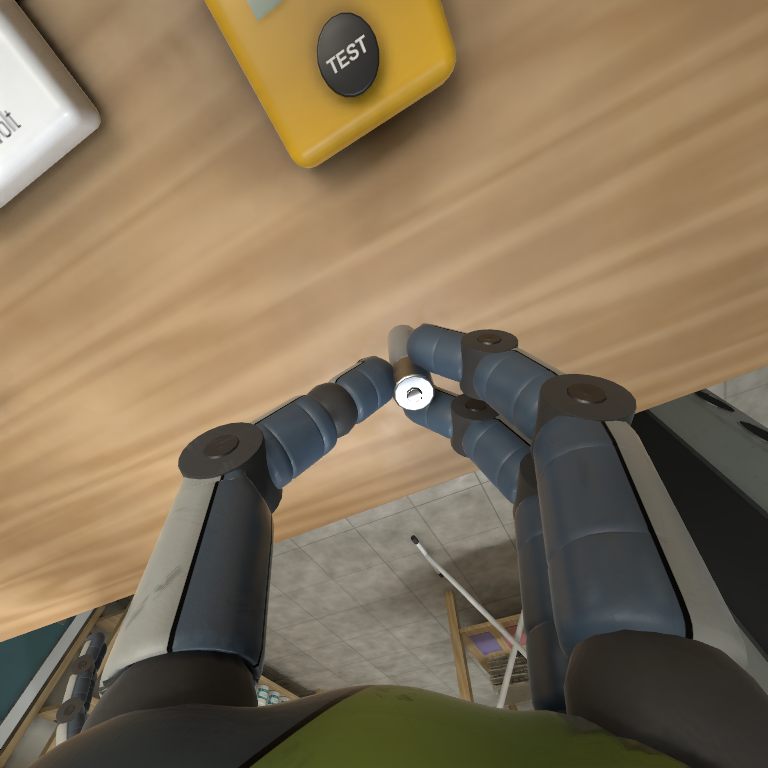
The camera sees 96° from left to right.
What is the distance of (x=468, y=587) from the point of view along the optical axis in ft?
6.591

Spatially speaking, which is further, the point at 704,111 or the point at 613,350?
the point at 613,350

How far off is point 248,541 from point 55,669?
8.779 ft

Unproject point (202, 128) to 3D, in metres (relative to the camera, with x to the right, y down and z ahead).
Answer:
(-0.087, -0.122, 0.165)

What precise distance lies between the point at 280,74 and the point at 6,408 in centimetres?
29.2

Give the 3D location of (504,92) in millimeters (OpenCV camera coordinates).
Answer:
(56, -135, 159)

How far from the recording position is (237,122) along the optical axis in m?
0.163

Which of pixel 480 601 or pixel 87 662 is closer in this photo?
pixel 87 662

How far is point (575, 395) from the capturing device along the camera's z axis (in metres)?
0.070

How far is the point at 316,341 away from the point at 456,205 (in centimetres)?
11.3

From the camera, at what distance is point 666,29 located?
14.8cm

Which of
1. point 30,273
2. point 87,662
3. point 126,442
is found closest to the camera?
point 30,273

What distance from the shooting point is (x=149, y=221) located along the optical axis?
18.5 centimetres

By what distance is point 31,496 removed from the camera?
294 mm

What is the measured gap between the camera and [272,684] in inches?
93.30

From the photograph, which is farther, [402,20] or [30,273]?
[30,273]

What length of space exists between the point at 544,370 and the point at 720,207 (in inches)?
7.79

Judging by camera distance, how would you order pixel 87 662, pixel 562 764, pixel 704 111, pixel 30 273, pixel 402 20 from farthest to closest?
pixel 87 662 → pixel 30 273 → pixel 704 111 → pixel 402 20 → pixel 562 764

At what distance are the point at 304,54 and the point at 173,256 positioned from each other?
12.1cm

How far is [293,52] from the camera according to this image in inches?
5.25

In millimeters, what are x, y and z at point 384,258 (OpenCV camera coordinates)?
(0, -72, 196)

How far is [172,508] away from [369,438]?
0.645 feet

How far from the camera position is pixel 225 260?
19.6 centimetres
